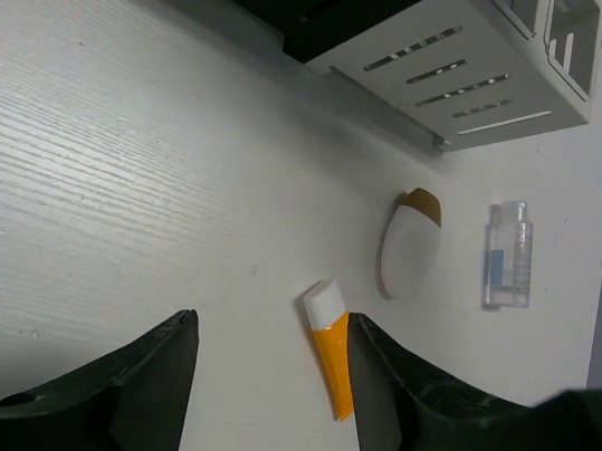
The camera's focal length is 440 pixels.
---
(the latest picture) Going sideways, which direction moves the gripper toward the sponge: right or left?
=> right
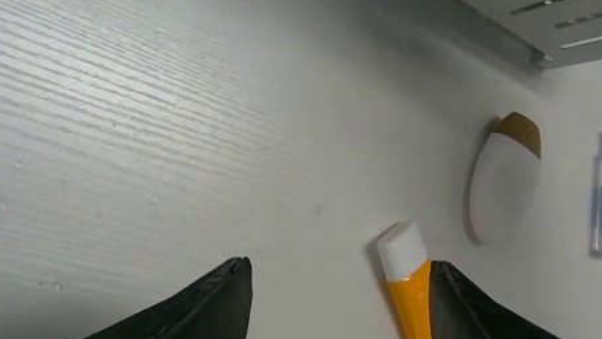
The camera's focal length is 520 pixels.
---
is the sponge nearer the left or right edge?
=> right
